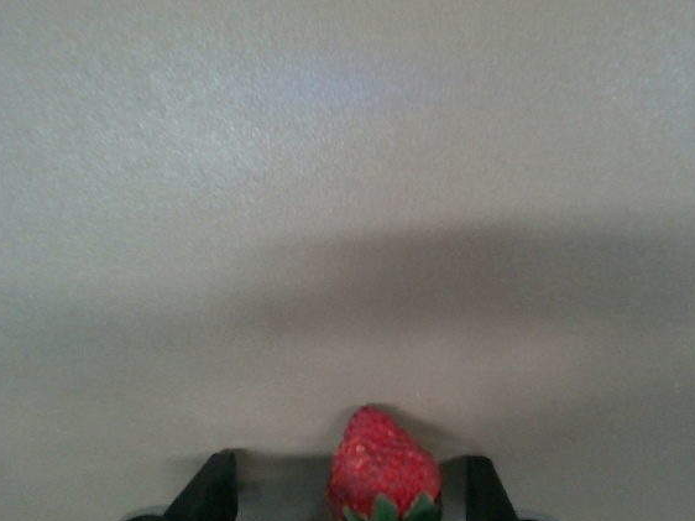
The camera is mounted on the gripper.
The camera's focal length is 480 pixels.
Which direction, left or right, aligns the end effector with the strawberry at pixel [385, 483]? right
